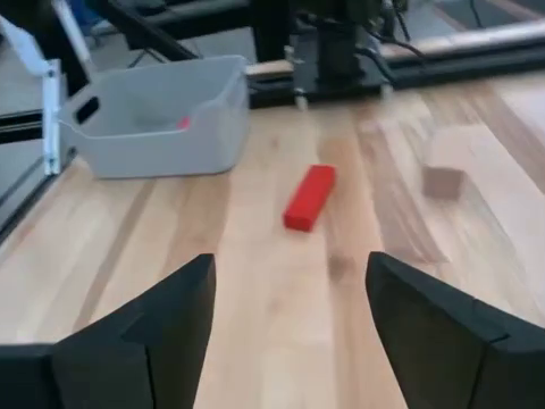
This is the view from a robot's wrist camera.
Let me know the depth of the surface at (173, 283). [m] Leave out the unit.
0.083
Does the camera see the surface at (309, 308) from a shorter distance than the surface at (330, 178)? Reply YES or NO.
YES
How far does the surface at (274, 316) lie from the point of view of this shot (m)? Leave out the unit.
0.248
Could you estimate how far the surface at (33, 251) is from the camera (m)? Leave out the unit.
0.340
